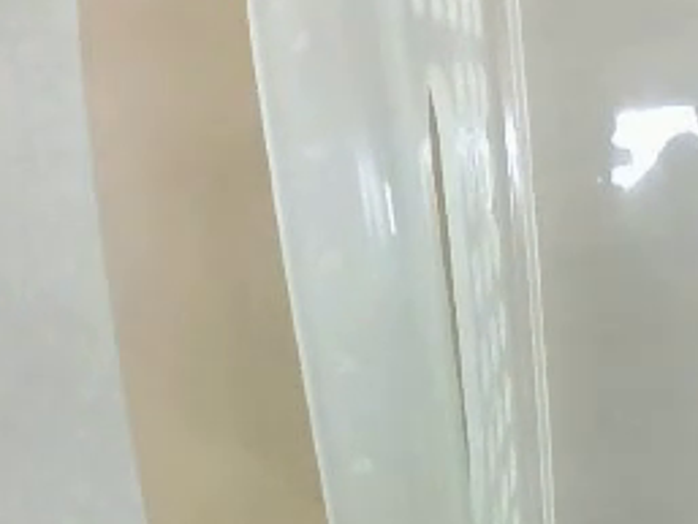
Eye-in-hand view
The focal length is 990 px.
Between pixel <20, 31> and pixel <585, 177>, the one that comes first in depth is pixel <585, 177>.
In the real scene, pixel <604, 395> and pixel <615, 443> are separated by 0.01 metres, point to point.
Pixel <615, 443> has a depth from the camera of 0.18 metres.
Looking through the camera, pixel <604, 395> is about 0.18 metres away.
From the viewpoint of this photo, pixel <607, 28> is 0.17 metres away.
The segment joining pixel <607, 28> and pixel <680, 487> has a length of 0.09 metres.
